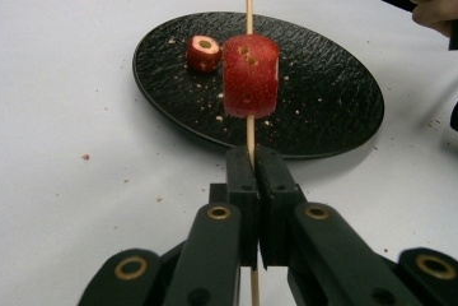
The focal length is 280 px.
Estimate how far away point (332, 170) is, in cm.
19.6
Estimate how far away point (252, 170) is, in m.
0.091
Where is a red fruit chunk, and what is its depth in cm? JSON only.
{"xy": [249, 50], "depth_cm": 9.1}
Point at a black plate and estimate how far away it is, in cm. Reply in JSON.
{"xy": [325, 119], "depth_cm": 21.4}
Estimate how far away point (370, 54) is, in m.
0.332
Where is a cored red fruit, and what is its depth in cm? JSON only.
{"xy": [204, 54], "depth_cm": 22.5}
